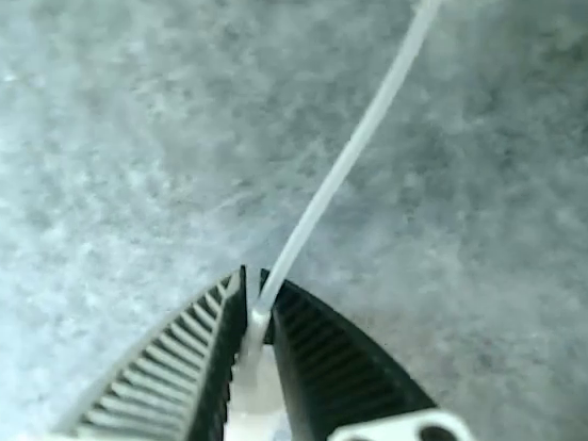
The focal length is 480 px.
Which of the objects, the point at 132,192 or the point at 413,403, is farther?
the point at 132,192

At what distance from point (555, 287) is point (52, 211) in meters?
0.136

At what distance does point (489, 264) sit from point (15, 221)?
0.423 feet

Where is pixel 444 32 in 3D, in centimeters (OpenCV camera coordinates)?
(3.4, -4.2, 10.8)

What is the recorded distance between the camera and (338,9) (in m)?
0.108

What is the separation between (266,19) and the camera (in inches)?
4.35

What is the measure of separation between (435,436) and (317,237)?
0.062m

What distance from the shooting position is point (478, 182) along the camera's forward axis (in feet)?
0.390

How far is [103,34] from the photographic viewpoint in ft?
0.377

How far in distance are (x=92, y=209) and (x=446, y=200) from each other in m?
0.094

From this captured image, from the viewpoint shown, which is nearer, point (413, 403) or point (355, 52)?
point (413, 403)

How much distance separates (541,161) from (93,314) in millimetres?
129

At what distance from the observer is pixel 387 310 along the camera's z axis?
5.25 inches

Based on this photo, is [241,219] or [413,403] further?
[241,219]

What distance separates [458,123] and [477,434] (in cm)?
9.5

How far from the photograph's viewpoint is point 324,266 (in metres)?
0.130

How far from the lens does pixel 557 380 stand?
0.446 feet

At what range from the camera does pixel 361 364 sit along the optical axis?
0.095 metres

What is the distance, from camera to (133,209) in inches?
5.11

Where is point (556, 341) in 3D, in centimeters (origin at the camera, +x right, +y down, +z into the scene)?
(7.2, 3.3, 13.2)

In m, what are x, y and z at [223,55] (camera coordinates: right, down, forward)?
(-0.017, -0.039, 0.114)
